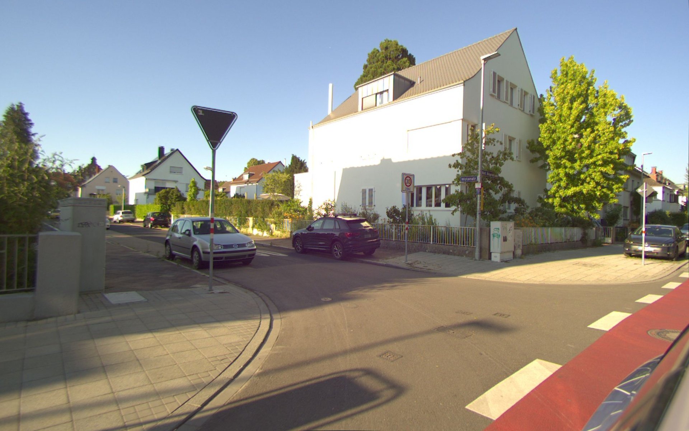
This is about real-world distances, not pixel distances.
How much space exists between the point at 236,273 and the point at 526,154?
18.8m

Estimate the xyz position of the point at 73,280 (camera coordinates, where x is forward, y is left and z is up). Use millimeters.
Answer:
(5011, 3754, -932)

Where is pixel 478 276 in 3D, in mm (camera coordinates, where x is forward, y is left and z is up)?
(10216, -3975, -1780)

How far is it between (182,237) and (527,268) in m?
10.9

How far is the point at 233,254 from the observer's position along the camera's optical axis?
10084 mm

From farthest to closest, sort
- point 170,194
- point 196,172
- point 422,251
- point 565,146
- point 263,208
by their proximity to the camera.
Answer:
point 196,172 → point 170,194 → point 263,208 → point 565,146 → point 422,251

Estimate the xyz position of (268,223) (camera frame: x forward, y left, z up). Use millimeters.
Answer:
(24048, 4849, -793)

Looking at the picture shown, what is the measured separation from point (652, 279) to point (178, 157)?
66272 mm

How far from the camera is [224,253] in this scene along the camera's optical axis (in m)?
10.0

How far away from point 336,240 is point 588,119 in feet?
53.0

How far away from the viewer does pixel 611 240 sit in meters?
24.5

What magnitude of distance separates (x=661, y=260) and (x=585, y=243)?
620 cm

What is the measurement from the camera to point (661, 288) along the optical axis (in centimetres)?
847

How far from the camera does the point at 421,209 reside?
60.5 feet

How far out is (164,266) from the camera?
10059 millimetres

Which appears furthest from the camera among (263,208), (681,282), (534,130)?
(263,208)

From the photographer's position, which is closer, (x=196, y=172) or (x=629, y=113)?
(x=629, y=113)

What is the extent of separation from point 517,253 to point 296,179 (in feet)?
70.2

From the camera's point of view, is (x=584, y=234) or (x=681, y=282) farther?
(x=584, y=234)

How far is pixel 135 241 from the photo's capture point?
19.0 meters

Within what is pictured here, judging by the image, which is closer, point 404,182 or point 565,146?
point 404,182

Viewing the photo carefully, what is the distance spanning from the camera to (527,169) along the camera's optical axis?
69.7ft

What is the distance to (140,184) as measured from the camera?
201 feet
